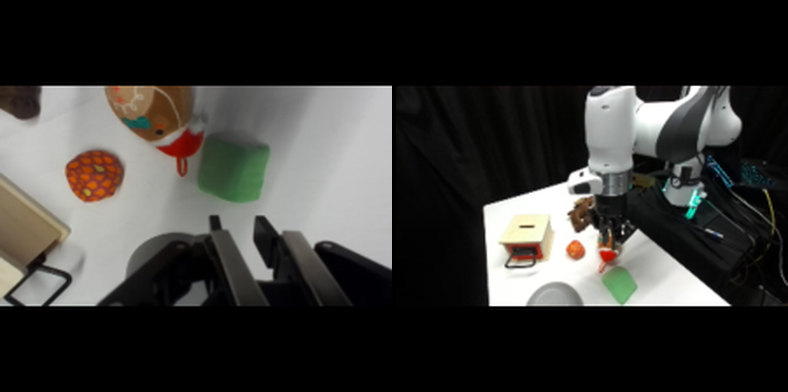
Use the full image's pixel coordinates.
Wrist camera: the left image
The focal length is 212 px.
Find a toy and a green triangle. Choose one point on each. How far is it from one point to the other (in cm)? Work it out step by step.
Toy: pixel (158, 112), depth ≈ 22.6 cm
Green triangle: pixel (233, 168), depth ≈ 28.3 cm
Offset in the image plane ≈ 10.4 cm
Depth offset = 28.3 - 22.6 = 5.7 cm
Total distance = sqrt(offset in the image plane^2 + depth offset^2) = sqrt(10.4^2 + 5.7^2) = 11.9 cm
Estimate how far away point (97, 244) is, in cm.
35.3
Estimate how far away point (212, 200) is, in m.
0.339
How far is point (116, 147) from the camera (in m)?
0.306
